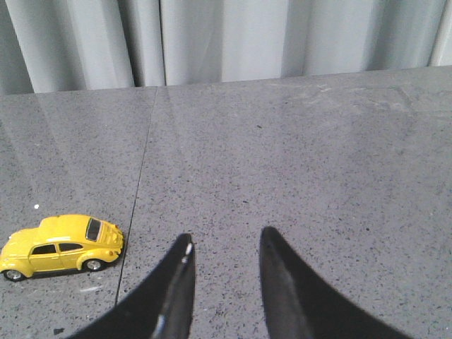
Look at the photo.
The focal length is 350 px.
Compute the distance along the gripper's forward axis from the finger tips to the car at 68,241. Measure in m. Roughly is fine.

0.16

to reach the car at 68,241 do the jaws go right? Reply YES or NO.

NO

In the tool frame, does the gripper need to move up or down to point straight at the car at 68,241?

down

